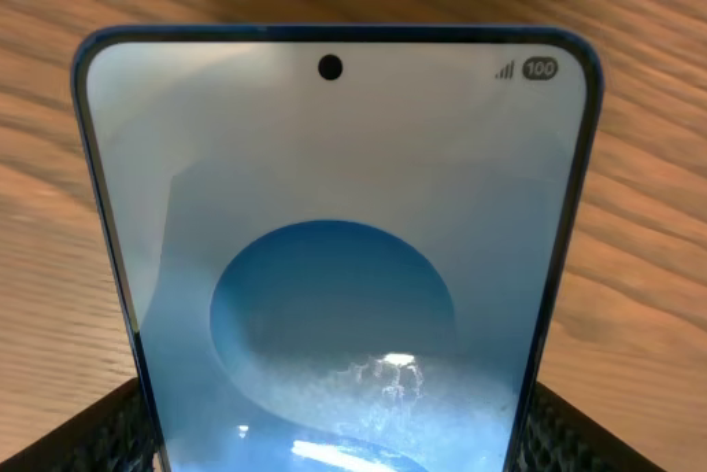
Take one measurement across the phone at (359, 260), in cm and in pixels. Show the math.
Physical span ≈ 7.6 cm
Edges: (111, 260), (563, 260)
Span in pixels = 563 − 111 = 452 px
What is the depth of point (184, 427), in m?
0.09
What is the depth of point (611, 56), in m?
0.14
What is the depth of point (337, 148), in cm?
6.7
